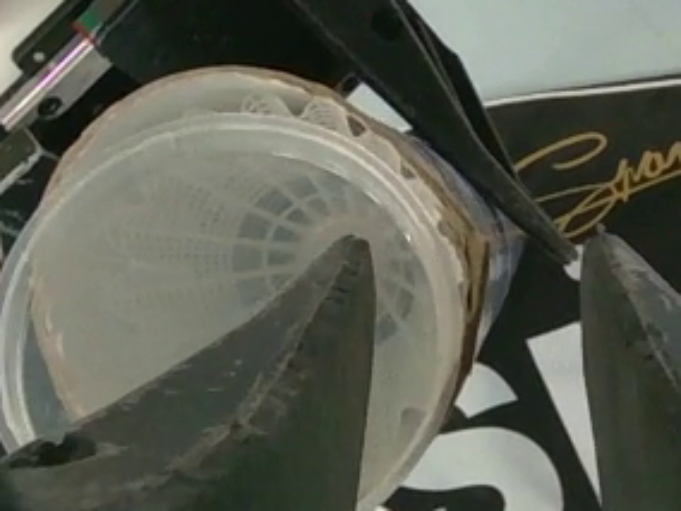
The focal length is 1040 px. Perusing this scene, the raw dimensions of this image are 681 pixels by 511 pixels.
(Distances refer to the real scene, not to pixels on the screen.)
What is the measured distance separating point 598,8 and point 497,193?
0.383 meters

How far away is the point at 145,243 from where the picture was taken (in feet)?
0.505

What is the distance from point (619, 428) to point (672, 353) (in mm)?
32

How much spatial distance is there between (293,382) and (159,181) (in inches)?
2.30

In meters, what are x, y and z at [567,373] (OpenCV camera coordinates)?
(0.111, 0.057, 0.502)

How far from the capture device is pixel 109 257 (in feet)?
0.504

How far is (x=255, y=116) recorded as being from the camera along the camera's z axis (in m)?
0.149

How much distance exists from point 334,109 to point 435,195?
19 mm

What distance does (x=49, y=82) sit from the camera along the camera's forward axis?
0.232m

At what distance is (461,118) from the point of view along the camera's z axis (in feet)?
0.813

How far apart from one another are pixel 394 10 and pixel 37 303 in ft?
0.391

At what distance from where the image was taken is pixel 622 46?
58.2cm

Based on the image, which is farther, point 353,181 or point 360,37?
point 360,37

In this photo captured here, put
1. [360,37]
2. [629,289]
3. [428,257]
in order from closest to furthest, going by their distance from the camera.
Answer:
[629,289]
[428,257]
[360,37]

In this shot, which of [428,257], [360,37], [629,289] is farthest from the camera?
[360,37]

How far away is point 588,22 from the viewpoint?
593mm

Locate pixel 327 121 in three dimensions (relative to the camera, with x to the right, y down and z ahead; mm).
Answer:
(-2, -19, 149)

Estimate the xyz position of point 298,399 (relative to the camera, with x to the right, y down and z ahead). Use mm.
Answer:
(-4, 13, 102)

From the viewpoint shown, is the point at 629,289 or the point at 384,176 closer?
the point at 629,289

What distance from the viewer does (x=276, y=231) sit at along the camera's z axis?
0.152 m

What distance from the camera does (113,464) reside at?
0.075 metres

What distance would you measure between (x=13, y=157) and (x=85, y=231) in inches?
3.33

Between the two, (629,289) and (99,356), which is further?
(99,356)
